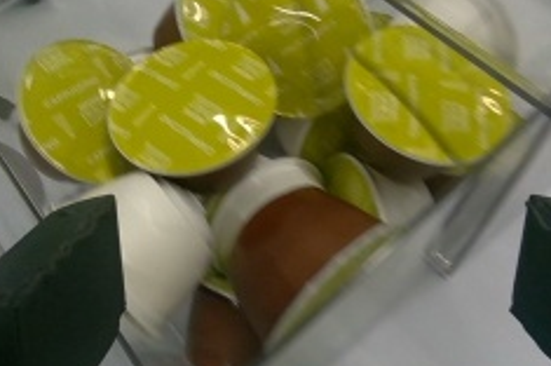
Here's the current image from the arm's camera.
### Estimate one of the capsules's real width, not how big it looks in the image. Answer in centimetres.
5.3 cm

### Along the viewing direction, how far away is the capsules? Answer in centimetres.
15.6 cm

